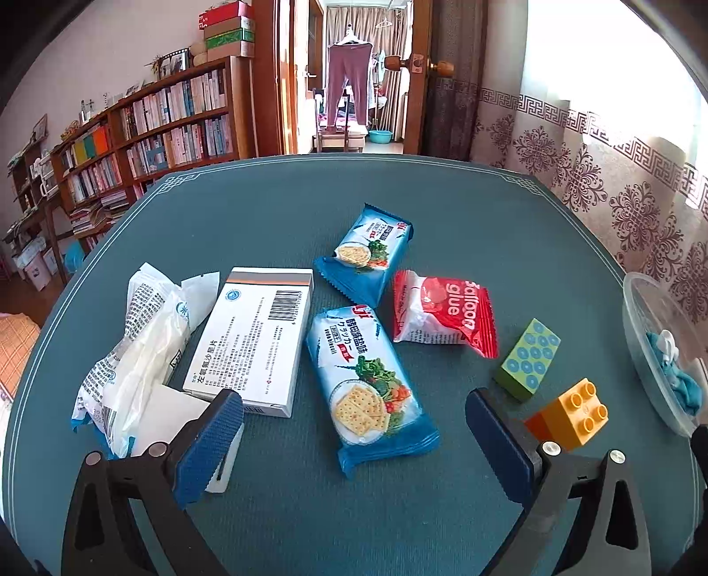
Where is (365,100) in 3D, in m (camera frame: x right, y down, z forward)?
(0.089, -1.998, 2.022)

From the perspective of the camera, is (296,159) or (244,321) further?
(296,159)

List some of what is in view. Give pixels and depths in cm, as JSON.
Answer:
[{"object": "white block", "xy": [177, 412], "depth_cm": 10.9}, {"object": "white medicine box", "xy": [255, 337], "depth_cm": 15.1}, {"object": "crinkled white plastic packet", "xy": [128, 350], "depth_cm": 11.4}, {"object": "blue cracker pack", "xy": [367, 381], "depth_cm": 13.4}, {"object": "yellow-on-orange Duplo brick", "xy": [571, 410], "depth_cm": 10.2}, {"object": "teal tabletop", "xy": [310, 208], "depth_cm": 28.6}]

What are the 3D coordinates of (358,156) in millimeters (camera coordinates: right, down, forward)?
(3, -267, 415)

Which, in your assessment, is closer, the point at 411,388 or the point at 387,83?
the point at 411,388

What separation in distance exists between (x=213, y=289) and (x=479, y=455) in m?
0.20

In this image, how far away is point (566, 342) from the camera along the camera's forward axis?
17.6 cm

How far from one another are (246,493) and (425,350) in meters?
0.14

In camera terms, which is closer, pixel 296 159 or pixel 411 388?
pixel 411 388

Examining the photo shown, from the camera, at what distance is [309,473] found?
4.75 inches

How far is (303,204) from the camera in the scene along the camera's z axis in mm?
293

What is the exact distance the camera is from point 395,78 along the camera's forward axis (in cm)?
294.3

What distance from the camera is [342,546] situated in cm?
9.5

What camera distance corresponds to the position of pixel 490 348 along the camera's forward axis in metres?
0.15

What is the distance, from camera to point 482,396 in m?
0.10

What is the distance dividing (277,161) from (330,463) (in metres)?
0.45

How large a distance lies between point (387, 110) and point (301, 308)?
4295 millimetres

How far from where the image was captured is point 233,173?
1.224ft
